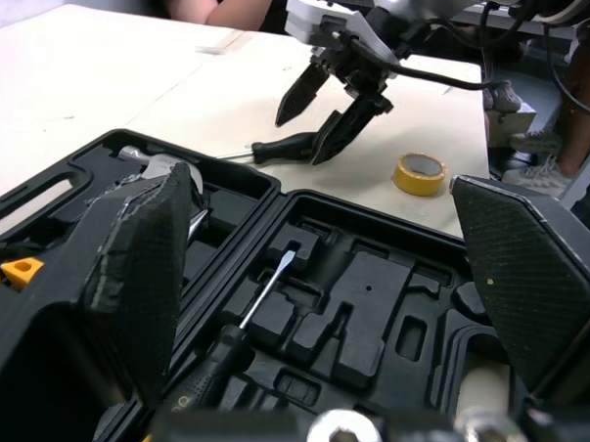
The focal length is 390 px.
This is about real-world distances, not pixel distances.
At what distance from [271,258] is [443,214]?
0.168 metres

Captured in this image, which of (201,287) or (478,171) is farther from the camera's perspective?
(478,171)

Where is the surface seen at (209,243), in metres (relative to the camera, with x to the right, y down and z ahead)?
(-0.063, 0.016, 0.287)

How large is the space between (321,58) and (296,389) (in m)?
0.276

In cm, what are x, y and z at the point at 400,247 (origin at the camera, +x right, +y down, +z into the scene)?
(8.0, 2.0, 29.3)

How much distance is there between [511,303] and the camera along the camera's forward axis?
0.075 metres

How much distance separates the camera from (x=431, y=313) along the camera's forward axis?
25.6 centimetres

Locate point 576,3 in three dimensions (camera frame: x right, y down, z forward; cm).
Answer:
(21.8, -16.8, 29.2)

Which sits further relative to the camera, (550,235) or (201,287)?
(201,287)

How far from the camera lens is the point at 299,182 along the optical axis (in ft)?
1.200

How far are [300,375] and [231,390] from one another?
4.2 centimetres

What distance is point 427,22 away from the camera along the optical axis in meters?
0.317

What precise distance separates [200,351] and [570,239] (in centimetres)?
19.8

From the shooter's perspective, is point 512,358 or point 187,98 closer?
point 512,358

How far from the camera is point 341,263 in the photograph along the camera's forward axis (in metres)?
0.287

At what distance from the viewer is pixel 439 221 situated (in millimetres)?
336

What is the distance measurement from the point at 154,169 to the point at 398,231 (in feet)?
0.681

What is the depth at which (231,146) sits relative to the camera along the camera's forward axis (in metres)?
0.400

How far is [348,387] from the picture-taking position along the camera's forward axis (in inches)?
8.57

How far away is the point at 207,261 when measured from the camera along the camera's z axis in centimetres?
25.2

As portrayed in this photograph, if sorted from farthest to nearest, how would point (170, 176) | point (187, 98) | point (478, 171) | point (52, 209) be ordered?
point (187, 98) > point (478, 171) > point (52, 209) > point (170, 176)

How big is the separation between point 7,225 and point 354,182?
285 mm

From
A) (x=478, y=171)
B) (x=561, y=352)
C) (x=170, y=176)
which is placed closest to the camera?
(x=561, y=352)
